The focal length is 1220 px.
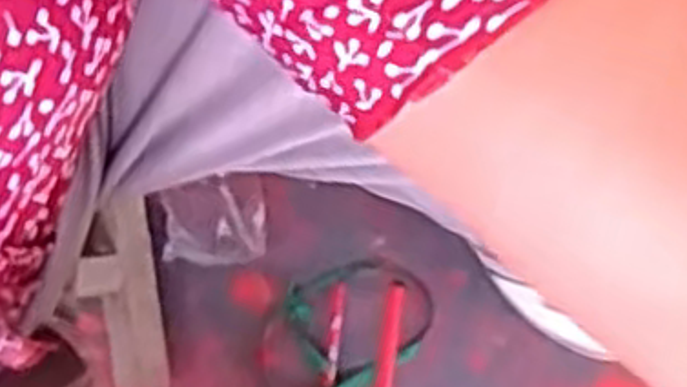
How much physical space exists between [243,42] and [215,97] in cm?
2.6

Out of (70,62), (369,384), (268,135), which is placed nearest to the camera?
(70,62)

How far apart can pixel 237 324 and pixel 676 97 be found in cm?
58.7

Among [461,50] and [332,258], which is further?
[332,258]

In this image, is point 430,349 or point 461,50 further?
point 430,349

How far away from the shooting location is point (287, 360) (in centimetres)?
82.9

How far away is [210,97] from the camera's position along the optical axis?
42.7 centimetres

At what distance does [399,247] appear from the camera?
2.731 ft

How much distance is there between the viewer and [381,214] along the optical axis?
833 millimetres

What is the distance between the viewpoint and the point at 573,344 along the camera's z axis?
816 millimetres

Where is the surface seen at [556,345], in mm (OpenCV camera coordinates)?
(144, 103, 822)

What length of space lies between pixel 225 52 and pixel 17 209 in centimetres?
11.9

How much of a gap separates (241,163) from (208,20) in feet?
0.188

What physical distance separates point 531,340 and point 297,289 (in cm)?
16.2

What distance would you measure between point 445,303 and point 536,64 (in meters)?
0.567

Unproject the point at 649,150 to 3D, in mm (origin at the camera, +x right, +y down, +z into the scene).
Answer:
(67, -9, 266)

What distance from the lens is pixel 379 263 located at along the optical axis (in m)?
0.836

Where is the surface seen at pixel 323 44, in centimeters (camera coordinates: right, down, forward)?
(-0.5, -3.8, 30.8)

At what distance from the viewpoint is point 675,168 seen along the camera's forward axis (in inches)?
10.42

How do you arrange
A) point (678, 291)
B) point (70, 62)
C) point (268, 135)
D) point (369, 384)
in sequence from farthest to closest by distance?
point (369, 384) → point (268, 135) → point (70, 62) → point (678, 291)

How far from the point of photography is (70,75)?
1.005 feet

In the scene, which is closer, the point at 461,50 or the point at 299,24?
the point at 461,50

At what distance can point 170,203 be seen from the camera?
820 millimetres
